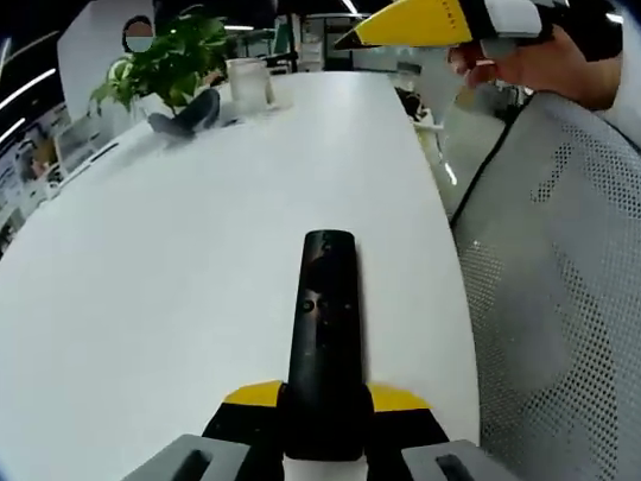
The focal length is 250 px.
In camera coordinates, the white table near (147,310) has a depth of 16 centimeters.
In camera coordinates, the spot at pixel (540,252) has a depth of 12 centimeters.
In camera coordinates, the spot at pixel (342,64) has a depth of 381 centimeters.
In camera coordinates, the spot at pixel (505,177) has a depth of 17 centimeters.
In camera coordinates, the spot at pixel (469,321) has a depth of 14 centimeters.
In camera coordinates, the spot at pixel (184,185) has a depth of 30 centimeters.
